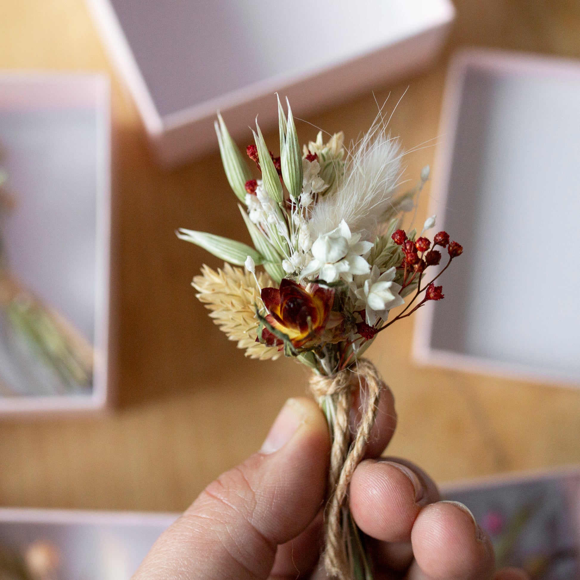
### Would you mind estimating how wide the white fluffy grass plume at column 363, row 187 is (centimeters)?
about 1.5 centimeters

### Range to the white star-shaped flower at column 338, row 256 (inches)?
about 8.0 inches

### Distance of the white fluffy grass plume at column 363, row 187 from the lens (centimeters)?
about 22.2 centimeters

